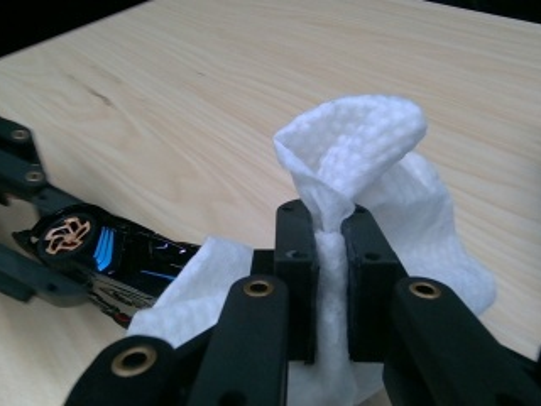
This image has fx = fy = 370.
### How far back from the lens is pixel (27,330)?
18.6 centimeters.

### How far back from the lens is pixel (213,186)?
24.0 centimeters.

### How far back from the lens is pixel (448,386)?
4.6 centimeters.

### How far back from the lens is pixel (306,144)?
10.8 centimeters.

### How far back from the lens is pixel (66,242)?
14.0 centimeters.

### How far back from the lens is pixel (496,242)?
18.6 centimeters.

